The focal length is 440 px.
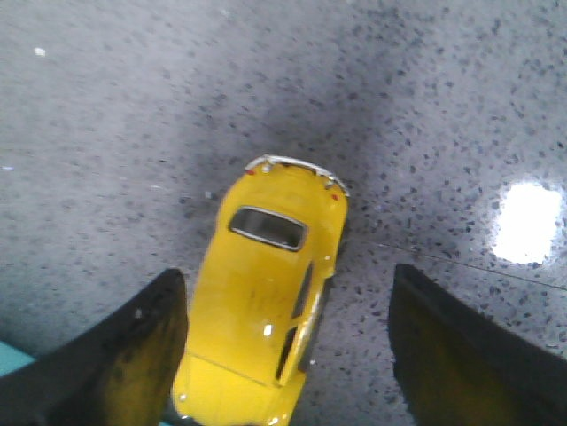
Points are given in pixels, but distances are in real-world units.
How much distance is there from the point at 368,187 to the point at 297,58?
0.193 feet

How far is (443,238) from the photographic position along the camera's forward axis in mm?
162

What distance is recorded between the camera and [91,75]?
20.1 cm

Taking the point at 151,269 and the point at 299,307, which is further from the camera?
the point at 151,269

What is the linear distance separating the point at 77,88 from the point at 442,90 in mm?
159

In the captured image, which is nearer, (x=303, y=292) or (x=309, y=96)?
(x=303, y=292)

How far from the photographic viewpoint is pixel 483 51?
157mm

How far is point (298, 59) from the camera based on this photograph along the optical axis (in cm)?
17.5

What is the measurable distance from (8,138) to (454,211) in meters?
0.207

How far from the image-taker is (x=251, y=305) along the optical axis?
0.139 meters

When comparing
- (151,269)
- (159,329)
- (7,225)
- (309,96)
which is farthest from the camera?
(7,225)

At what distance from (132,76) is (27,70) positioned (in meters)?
0.057

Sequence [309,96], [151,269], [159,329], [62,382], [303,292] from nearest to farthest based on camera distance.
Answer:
[62,382]
[159,329]
[303,292]
[309,96]
[151,269]

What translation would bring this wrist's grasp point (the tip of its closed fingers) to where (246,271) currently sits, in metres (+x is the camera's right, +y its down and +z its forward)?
(-0.012, -0.009, 0.024)

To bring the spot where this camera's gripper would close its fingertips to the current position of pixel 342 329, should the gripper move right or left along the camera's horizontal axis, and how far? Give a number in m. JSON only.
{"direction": "right", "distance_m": 0.023}

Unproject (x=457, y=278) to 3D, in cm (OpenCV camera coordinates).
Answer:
(6.3, 3.0, 16.1)

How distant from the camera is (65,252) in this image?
20.7cm

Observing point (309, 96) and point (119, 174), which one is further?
point (119, 174)

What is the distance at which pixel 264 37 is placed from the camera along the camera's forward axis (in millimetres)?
178

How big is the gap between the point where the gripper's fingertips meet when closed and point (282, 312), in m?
0.023

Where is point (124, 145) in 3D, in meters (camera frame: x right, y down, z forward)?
(-0.072, -0.023, 0.197)

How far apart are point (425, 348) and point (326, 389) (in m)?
0.095

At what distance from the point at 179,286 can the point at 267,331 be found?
43mm

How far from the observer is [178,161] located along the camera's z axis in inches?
7.48

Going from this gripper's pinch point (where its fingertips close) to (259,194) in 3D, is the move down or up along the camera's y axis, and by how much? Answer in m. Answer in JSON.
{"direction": "up", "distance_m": 0.033}

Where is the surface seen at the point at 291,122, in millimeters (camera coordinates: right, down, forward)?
(3, -30, 176)

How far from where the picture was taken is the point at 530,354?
0.072m
